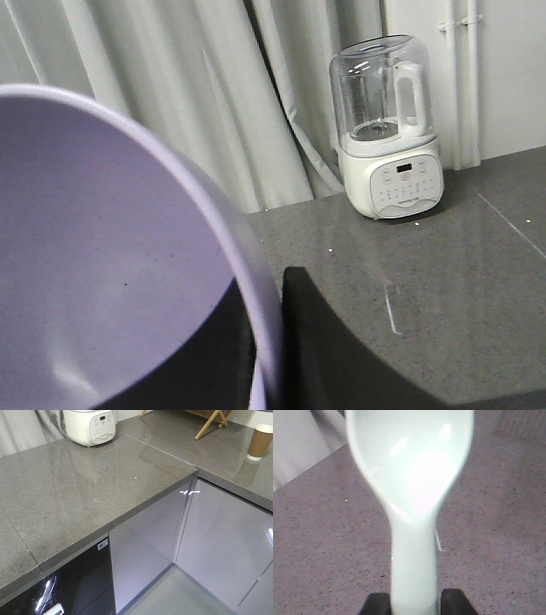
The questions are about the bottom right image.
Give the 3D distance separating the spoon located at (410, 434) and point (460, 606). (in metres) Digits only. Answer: 0.063
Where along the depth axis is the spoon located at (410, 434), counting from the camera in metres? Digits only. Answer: 0.134
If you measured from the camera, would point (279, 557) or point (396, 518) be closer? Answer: point (396, 518)
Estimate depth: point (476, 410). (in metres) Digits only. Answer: 0.904
